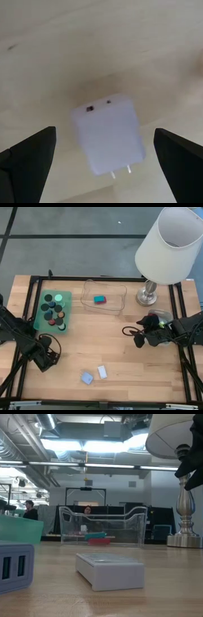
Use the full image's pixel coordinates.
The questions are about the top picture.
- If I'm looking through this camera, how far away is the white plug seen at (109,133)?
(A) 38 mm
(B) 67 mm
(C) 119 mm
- C
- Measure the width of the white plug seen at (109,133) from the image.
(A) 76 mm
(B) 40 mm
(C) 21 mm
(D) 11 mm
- B
